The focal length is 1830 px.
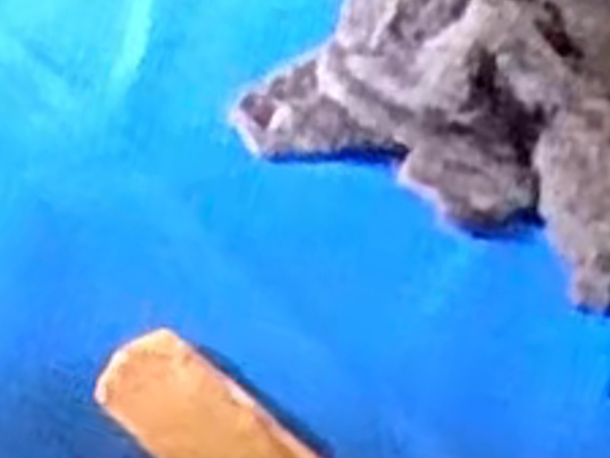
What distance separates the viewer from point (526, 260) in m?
0.393

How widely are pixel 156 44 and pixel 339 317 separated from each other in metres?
0.091

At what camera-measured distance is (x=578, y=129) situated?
38.2 cm

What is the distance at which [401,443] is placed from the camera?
1.195ft

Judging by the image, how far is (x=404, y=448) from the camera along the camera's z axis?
1.192 ft

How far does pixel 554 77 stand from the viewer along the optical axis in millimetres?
380

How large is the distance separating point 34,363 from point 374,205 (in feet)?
0.276

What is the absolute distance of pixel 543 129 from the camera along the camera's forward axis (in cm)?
38.8

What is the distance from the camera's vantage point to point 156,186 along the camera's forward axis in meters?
0.414

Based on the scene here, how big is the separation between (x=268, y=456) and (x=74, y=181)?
0.091 m

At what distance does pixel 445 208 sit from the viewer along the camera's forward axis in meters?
0.404

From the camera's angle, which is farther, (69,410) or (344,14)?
(344,14)

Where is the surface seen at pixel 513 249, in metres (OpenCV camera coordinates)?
(0.044, 0.004, 0.395)

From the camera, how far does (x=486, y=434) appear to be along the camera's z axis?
1.192 feet

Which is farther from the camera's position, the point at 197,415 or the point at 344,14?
the point at 344,14

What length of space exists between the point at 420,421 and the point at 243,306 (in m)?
0.048

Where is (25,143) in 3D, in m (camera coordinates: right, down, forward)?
(-0.065, -0.020, 0.425)

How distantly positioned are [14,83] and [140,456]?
0.117m

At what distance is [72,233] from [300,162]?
54mm

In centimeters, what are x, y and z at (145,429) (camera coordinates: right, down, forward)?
(-3.2, 4.0, 36.4)
